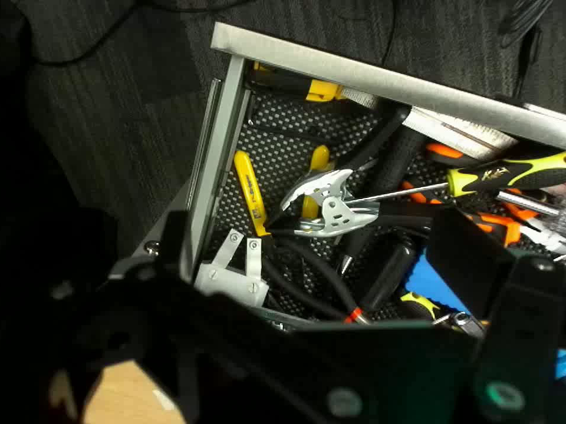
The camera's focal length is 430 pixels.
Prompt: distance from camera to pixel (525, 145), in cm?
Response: 35.0 centimeters

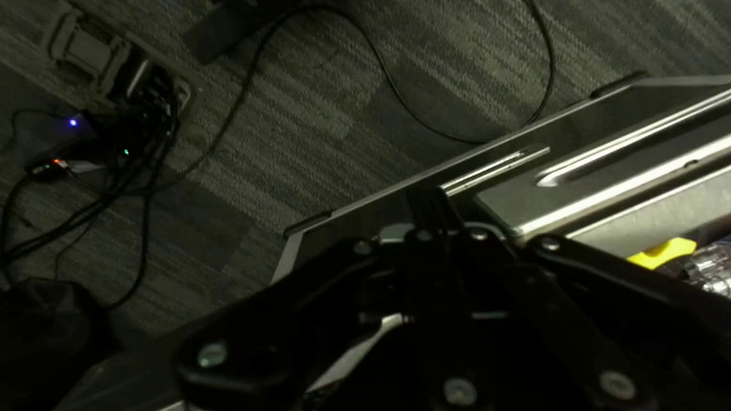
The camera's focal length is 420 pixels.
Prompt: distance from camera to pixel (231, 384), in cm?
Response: 7.6 centimeters

